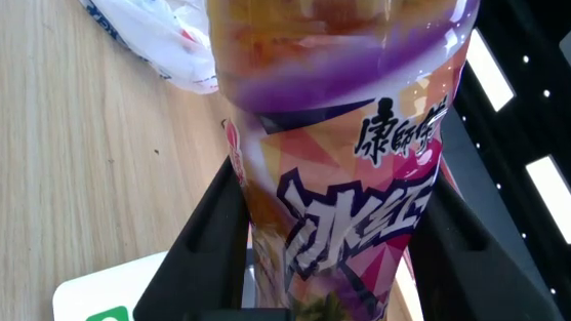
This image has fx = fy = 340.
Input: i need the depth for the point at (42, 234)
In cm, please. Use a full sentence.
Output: The range from the camera to the point at (42, 234) is 15.0 cm.
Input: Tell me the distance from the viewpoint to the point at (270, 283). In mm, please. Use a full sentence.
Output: The point at (270, 283) has a depth from the camera of 105 mm.
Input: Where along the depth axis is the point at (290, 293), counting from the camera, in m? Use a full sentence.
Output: From the viewpoint of this photo, the point at (290, 293) is 0.099 m away.
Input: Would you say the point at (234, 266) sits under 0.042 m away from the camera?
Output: No.
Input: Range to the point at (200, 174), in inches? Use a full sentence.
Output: In this image, the depth of the point at (200, 174) is roughly 13.7 in.
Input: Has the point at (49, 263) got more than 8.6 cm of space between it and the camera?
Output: Yes.
